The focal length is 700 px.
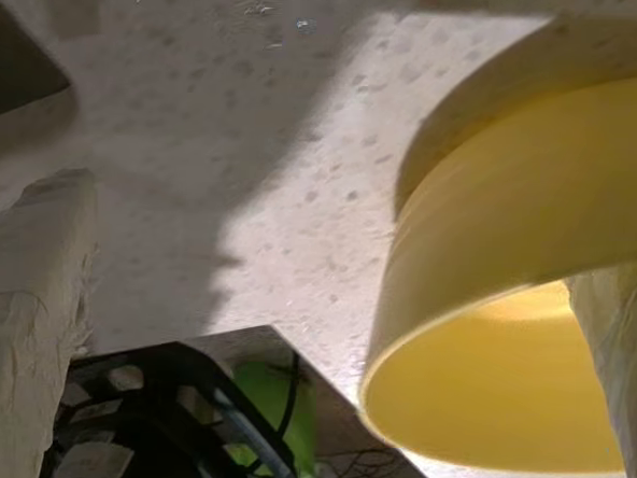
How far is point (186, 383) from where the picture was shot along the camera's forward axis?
381mm

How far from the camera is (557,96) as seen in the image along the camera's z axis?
152mm

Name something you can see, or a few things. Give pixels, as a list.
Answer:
- white speckled stone worktop (242, 110)

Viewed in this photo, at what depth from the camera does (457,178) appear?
0.153 m

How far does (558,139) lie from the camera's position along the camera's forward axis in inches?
5.53

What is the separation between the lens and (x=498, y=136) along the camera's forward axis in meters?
0.152

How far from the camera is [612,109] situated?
142mm
